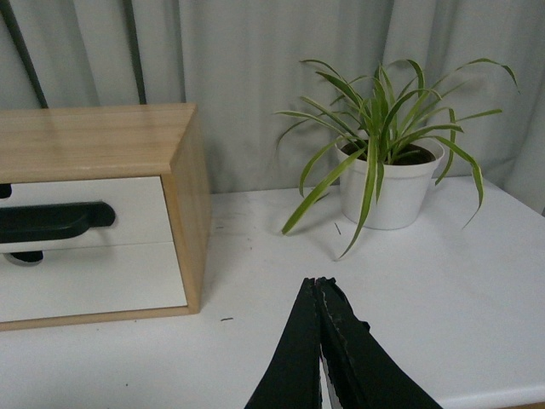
(1) How far back from the lens is the spot at pixel (206, 274)? A rough figure will do.
Solution: I'd estimate 0.51 m.
(2) Am I right that the spot at pixel (190, 162) is closer to the camera than the spot at pixel (46, 26), or not?
Solution: Yes
(3) Could you check which is nearer to the camera, the spot at pixel (283, 146) or the spot at pixel (64, 29)?
Solution: The closer one is the spot at pixel (64, 29).
(4) The spot at pixel (283, 146) and the spot at pixel (50, 16): distance? A rough figure will do.
Solution: It's about 0.43 m.
(5) What depth does the camera see the spot at pixel (316, 112) at? A rough figure will do.
Solution: I'd estimate 0.65 m.
(6) In this picture, how far from the camera is the spot at pixel (50, 16)? A rough figure will do.
Solution: Estimated at 0.51 m.
(7) From the spot at pixel (190, 162), how far is the spot at pixel (316, 112)? A rough figure will do.
Solution: Roughly 0.30 m in a straight line.
